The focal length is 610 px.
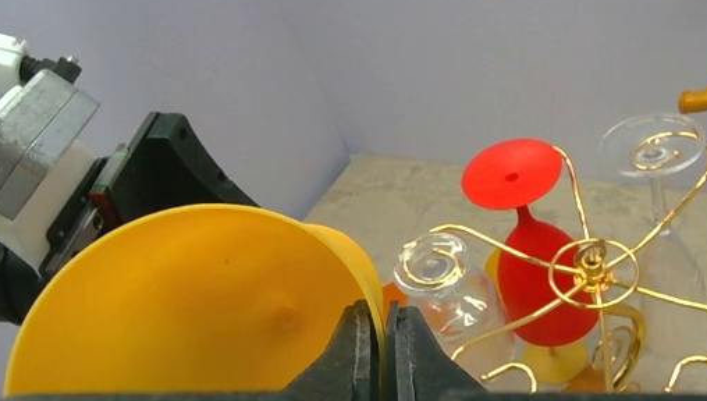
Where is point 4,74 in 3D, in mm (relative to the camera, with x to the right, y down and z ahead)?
(-131, -48, 235)

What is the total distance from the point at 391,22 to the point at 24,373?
0.849 m

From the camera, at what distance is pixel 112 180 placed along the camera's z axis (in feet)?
0.868

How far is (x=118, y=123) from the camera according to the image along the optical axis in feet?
2.775

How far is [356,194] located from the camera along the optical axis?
1085 millimetres

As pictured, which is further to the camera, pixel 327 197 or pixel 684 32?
pixel 327 197

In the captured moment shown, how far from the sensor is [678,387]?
617 millimetres

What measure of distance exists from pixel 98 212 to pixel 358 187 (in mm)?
848

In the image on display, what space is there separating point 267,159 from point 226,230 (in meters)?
0.912

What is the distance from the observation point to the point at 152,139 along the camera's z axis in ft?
0.939

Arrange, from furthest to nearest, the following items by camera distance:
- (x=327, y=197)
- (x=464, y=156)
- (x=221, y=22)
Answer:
(x=327, y=197), (x=464, y=156), (x=221, y=22)

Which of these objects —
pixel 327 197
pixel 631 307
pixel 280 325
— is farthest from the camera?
pixel 327 197

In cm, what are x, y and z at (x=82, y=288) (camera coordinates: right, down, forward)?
(-6.1, 2.0, 14.1)

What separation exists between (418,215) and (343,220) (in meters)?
0.138

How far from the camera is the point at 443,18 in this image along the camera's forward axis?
852 millimetres

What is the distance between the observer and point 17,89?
0.709 ft

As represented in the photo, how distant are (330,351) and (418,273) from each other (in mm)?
318

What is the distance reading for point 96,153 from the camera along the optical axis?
82.9 cm

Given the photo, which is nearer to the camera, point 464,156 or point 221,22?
point 221,22

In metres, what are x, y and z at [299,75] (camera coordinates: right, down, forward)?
(-0.093, -0.222, 1.080)

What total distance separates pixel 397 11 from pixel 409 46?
5.8 cm

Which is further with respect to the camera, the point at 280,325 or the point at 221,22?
the point at 221,22

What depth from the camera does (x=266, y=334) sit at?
0.165 metres
